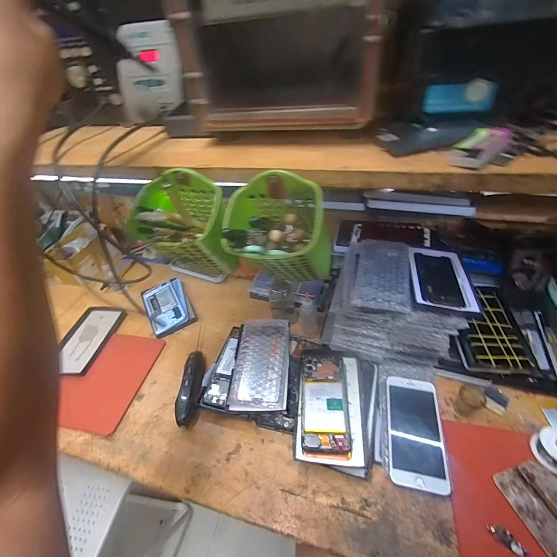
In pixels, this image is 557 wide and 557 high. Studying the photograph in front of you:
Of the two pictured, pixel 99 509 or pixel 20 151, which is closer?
pixel 20 151

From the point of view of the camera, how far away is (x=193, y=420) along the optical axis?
19.97 inches

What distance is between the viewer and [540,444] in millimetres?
402

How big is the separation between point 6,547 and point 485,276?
711 mm

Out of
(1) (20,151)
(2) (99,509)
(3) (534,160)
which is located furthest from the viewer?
(2) (99,509)

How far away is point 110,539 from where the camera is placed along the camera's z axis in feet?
2.995

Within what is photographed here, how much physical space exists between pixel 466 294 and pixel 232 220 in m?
0.394

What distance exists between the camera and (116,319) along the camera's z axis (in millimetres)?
700

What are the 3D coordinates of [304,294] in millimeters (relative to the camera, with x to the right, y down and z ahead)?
(61, 37, 679)

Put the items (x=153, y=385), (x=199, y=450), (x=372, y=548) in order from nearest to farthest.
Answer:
1. (x=372, y=548)
2. (x=199, y=450)
3. (x=153, y=385)

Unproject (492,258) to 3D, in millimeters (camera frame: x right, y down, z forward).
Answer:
(418, -39, 564)

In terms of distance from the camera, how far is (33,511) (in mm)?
175

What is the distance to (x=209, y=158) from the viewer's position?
0.338 m

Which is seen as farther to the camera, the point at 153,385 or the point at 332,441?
the point at 153,385

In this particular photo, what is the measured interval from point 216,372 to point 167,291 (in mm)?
294

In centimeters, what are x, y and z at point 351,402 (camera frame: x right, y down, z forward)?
(11.8, 20.0, 46.6)

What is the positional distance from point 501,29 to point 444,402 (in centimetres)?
49.7

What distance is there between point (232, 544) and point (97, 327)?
0.800 m

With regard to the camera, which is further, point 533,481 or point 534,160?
point 533,481

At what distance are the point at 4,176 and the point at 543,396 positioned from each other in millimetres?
713

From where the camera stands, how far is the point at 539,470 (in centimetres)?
39.4

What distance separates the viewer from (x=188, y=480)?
440 millimetres

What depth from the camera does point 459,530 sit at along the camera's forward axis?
36.5 centimetres
